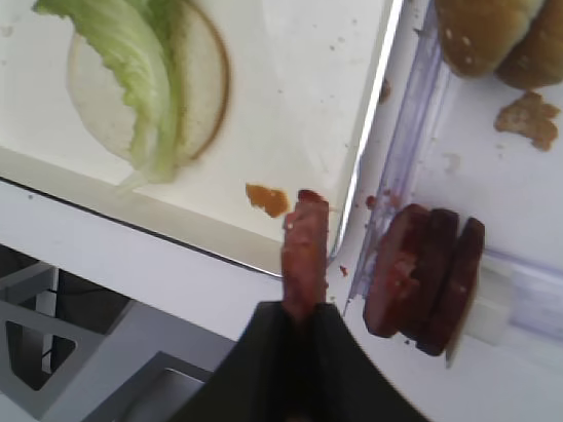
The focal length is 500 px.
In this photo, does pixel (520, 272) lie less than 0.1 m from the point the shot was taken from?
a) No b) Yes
a) No
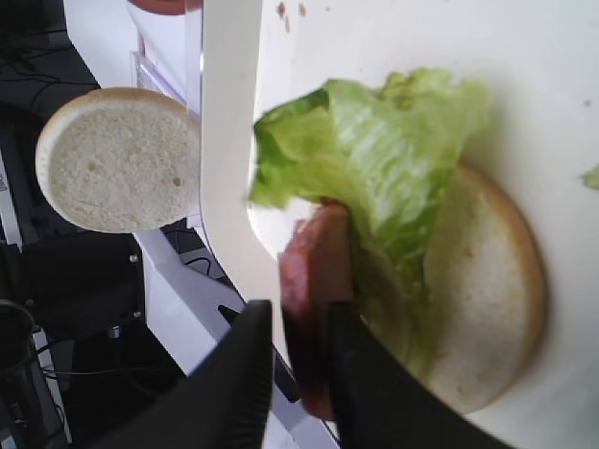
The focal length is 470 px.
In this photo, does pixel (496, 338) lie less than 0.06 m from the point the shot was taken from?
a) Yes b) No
b) No
